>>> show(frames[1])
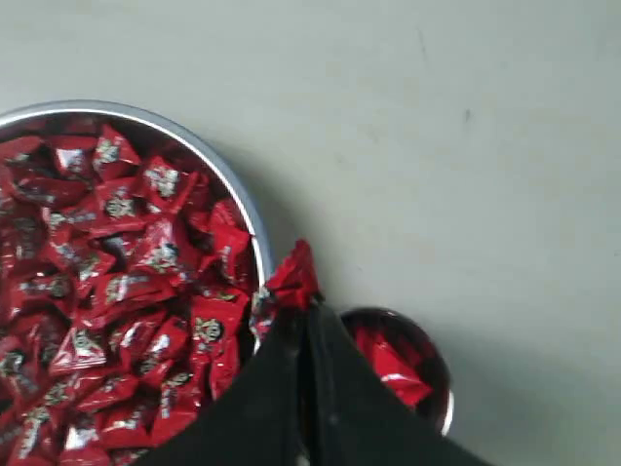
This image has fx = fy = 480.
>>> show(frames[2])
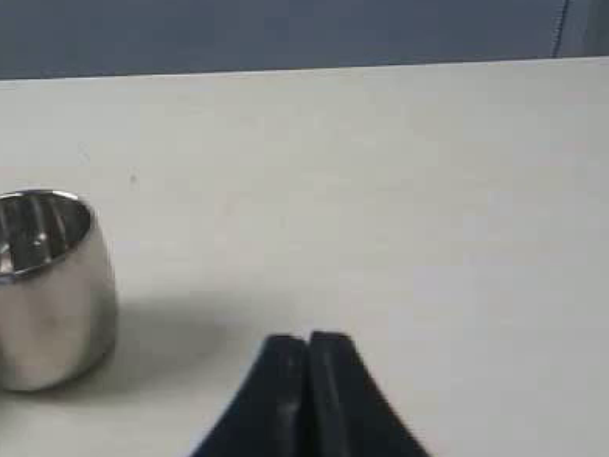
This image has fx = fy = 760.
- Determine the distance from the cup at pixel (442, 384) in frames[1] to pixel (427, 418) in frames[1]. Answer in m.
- 0.014 m
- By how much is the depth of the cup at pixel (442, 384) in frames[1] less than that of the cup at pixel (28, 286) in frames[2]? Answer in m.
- 0.134 m
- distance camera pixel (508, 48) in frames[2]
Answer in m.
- 0.990 m
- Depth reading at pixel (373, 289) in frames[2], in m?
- 0.431 m
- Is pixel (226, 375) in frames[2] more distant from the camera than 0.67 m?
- No
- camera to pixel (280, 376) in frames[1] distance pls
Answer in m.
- 0.084 m
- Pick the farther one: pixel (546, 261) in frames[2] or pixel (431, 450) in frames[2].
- Pixel (546, 261) in frames[2]
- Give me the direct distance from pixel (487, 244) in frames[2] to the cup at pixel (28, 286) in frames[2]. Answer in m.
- 0.266 m
